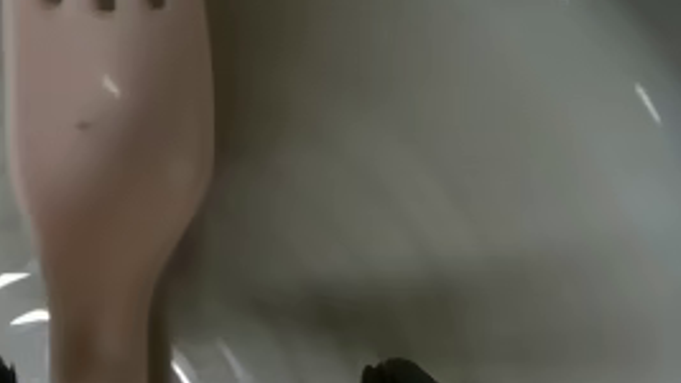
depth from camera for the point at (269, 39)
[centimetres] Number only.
10

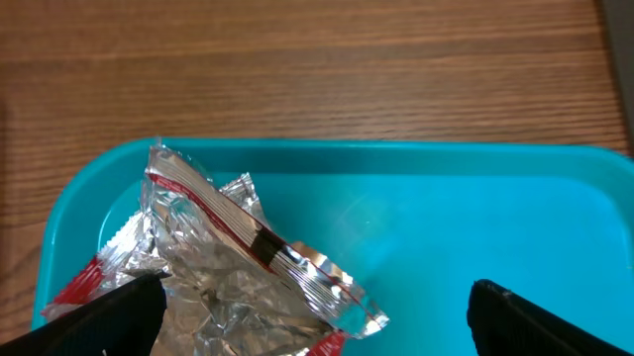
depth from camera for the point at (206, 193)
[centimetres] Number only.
12

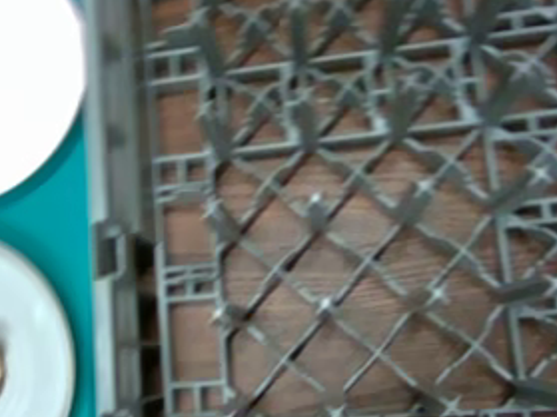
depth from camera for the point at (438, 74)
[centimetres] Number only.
41

